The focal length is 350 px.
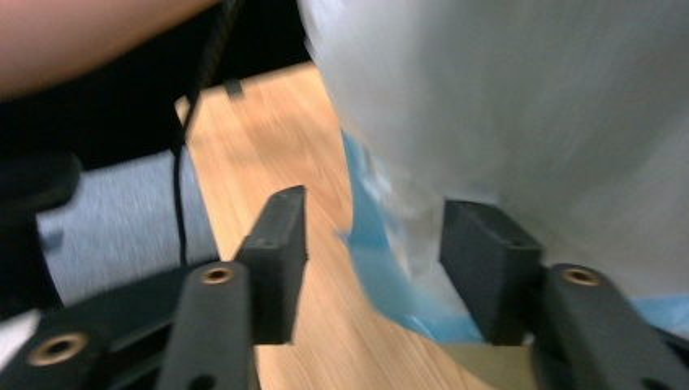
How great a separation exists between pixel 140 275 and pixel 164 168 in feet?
1.888

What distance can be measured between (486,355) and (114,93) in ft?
4.030

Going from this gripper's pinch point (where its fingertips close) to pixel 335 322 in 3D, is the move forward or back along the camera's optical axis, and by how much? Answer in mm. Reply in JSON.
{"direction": "forward", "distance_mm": 97}

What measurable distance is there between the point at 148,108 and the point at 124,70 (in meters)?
0.124

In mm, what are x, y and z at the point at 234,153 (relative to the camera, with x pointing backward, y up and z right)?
(-365, 42, -112)

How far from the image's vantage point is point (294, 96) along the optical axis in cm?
45.6

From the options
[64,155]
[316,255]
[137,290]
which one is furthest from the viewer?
[64,155]

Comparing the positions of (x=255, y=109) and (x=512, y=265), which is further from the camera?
(x=255, y=109)

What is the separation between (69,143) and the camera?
1099mm

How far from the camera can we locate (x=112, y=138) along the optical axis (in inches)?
44.45

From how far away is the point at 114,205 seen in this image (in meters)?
1.350

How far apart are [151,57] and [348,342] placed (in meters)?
1.127

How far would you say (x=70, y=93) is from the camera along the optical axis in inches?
40.27

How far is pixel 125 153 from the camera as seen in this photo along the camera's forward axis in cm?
116.6

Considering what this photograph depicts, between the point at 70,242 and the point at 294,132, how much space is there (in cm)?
124.2

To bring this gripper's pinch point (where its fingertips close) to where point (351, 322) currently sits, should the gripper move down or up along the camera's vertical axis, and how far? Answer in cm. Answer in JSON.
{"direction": "down", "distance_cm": 6.9}

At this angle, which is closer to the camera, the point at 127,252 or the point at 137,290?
the point at 137,290

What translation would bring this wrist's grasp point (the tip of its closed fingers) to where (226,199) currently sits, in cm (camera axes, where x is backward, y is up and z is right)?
(-19.6, 0.2, -11.1)

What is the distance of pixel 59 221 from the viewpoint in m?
1.297

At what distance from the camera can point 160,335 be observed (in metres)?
0.065

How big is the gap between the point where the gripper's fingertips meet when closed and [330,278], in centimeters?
13.2

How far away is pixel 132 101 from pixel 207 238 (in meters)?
0.483

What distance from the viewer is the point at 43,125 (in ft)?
3.443

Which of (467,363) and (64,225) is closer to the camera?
(467,363)

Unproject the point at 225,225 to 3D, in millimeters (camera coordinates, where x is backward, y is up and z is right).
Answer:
(-284, -25, -95)

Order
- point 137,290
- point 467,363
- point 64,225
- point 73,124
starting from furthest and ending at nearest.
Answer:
point 64,225 > point 73,124 > point 137,290 > point 467,363

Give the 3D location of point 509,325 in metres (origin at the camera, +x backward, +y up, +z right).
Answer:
(-0.076, -0.028, 0.036)
